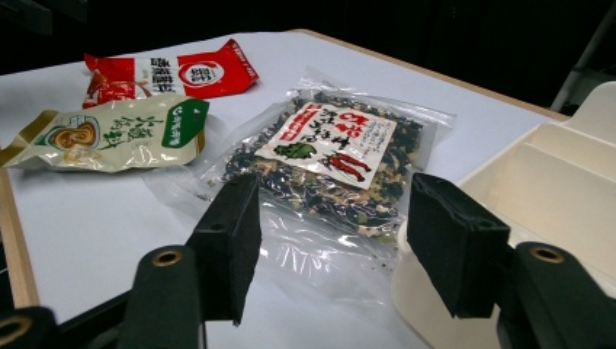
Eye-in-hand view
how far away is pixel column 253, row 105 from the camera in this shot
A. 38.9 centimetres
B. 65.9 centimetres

A

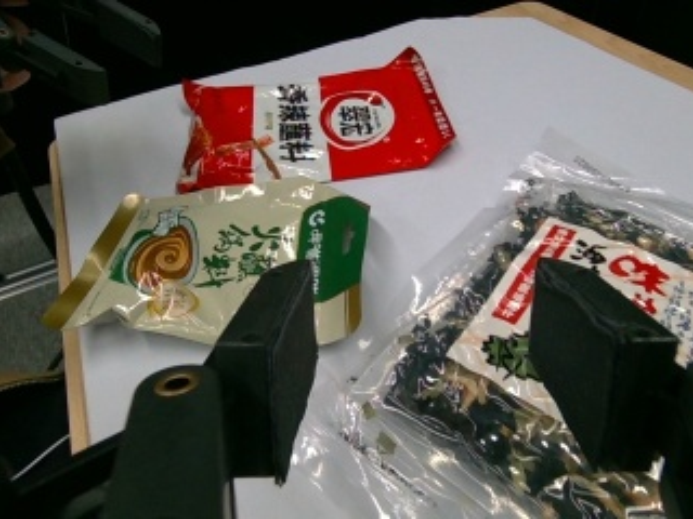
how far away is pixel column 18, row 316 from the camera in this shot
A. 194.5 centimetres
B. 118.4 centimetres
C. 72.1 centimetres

B

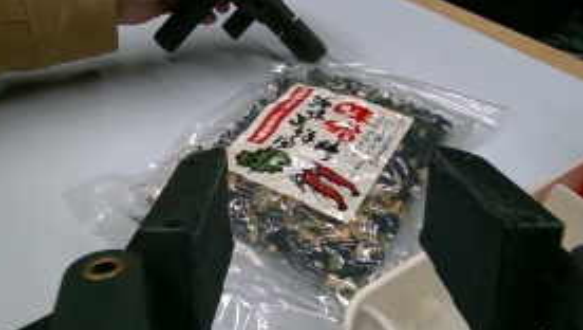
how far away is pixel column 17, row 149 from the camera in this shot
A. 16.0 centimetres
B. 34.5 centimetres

B

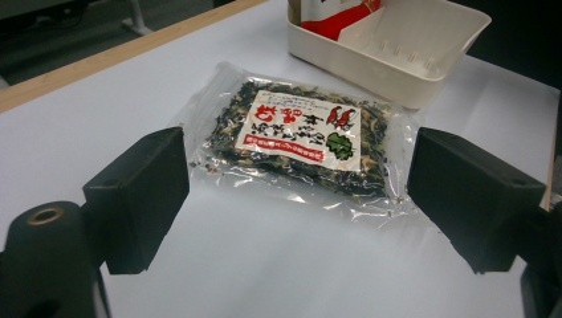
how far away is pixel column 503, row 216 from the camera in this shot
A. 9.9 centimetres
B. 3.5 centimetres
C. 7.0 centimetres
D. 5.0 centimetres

C

